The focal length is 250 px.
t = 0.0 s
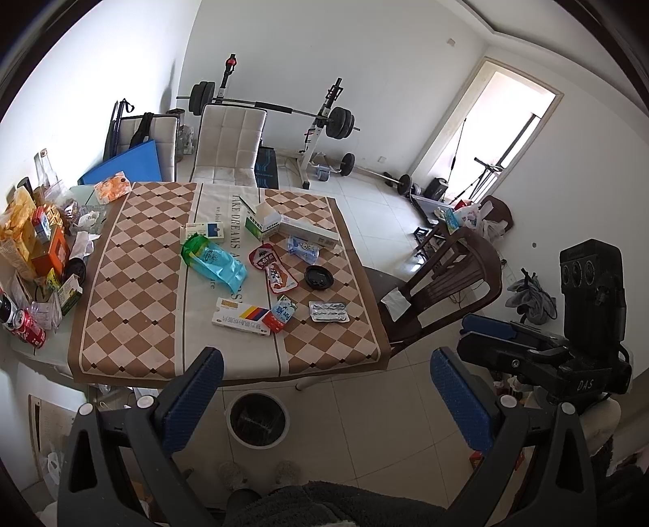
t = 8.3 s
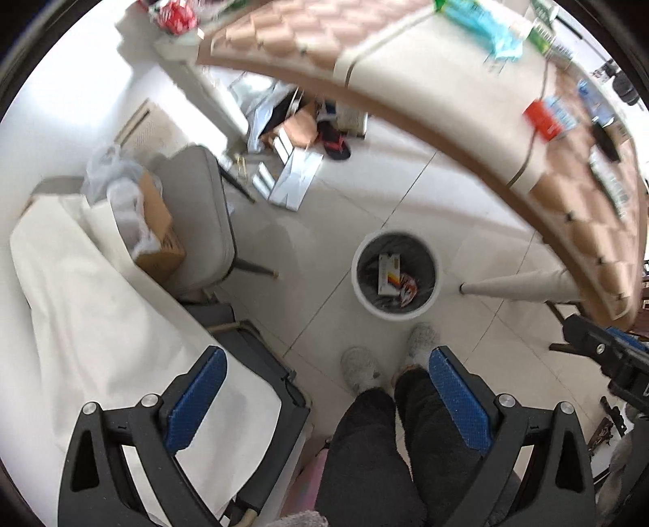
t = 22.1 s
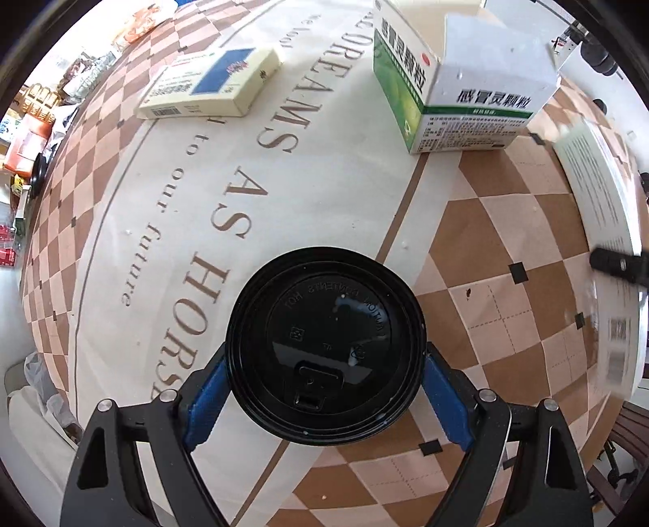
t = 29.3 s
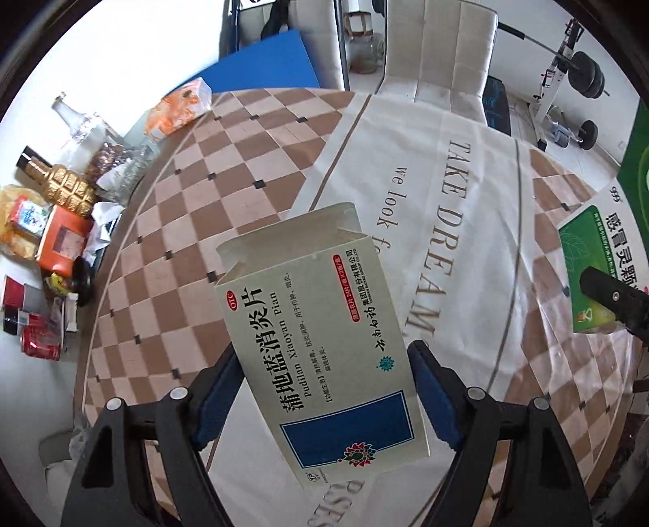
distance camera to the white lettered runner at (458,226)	9.8 in
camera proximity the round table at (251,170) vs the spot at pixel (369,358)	The spot at pixel (369,358)
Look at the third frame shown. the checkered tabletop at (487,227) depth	5.1 in
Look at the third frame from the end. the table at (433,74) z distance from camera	7.1 in
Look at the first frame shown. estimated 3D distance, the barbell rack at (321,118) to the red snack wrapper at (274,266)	73.2 in
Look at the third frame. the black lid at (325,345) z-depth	4.0 in
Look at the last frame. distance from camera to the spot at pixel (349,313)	3.9 in
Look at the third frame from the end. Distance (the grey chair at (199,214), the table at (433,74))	20.4 in
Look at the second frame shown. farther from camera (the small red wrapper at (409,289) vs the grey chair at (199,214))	The small red wrapper
